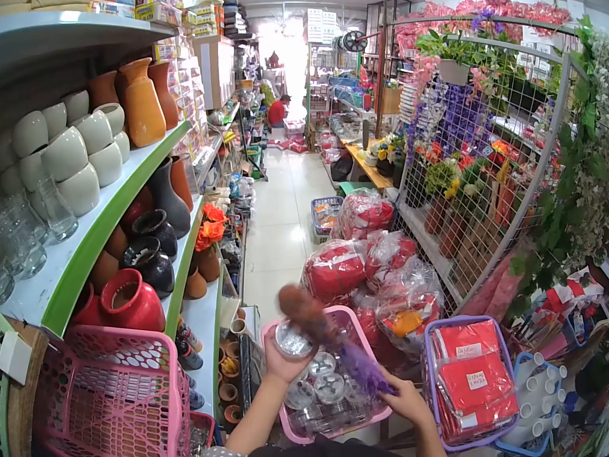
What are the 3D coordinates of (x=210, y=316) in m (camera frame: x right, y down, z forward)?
(-0.418, 0.393, 1.011)

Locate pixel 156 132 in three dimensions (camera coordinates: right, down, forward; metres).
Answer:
(-0.441, -0.282, 0.610)

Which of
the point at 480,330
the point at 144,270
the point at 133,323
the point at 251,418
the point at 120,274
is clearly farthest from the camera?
the point at 480,330

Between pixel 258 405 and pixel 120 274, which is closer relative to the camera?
pixel 258 405

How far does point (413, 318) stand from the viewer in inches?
38.62

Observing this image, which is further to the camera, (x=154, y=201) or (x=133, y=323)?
(x=154, y=201)

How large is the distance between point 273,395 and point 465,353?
655 millimetres

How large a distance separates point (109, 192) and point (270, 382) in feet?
1.704

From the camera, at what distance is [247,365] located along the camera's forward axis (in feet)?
3.338

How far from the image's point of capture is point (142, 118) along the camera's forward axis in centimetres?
56.1

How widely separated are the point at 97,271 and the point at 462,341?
1.091m

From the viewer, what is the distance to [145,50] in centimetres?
60.9

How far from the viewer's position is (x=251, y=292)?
6.537 feet

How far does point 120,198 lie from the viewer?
400 mm

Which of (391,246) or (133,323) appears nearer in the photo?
(133,323)

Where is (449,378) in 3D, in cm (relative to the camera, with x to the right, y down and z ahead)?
(41.1, 42.9, 53.0)

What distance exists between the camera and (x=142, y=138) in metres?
0.590

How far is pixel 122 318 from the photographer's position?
1.382 feet

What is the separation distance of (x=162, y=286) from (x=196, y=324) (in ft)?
1.640

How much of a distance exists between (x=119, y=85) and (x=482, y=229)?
1.383 m

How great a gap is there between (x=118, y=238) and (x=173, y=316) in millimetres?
265

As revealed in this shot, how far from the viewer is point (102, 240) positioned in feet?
1.071

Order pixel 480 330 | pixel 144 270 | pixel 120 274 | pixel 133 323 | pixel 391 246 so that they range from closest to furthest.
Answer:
pixel 133 323 < pixel 120 274 < pixel 144 270 < pixel 480 330 < pixel 391 246
